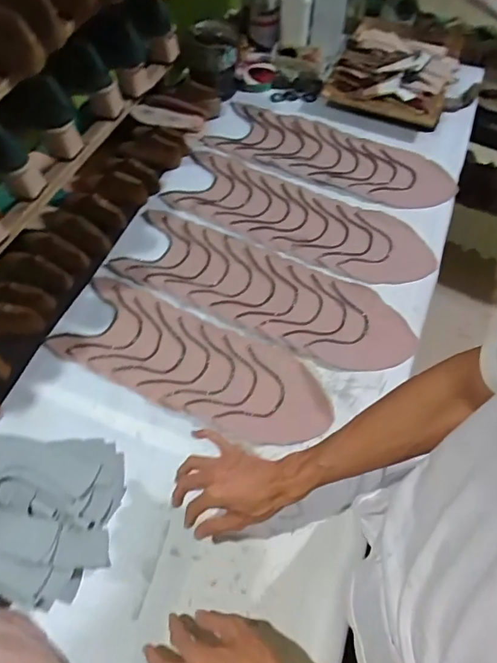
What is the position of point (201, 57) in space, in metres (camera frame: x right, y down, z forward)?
(-0.098, -0.578, 1.019)

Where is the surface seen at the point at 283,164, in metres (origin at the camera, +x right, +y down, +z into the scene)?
(0.075, -0.351, 1.013)

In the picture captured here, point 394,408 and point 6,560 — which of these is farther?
point 6,560

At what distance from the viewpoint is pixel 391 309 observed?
838 millimetres

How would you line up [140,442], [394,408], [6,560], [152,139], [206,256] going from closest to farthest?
[394,408]
[6,560]
[140,442]
[206,256]
[152,139]

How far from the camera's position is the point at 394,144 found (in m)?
1.053

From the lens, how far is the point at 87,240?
863mm

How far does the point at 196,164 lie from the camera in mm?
1010

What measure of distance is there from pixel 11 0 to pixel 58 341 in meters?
0.488

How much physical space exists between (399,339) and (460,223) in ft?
4.153

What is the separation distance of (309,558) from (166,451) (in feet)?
0.810

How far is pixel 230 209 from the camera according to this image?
37.33 inches

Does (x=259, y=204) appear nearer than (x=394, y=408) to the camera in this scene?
No

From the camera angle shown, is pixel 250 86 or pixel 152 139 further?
pixel 250 86

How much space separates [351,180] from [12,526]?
2.768 feet

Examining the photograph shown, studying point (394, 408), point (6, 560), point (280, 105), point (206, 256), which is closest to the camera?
point (394, 408)

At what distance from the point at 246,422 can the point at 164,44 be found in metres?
0.766

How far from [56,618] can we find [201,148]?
0.880 m

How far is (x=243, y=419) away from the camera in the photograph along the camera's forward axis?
73.7 centimetres

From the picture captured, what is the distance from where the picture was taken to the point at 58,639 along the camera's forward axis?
0.595 m

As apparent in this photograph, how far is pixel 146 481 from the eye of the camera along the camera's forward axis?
691 millimetres

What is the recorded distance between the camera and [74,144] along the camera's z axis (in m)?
0.861

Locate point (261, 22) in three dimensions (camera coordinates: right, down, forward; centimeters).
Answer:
(3.1, -73.1, 114.0)
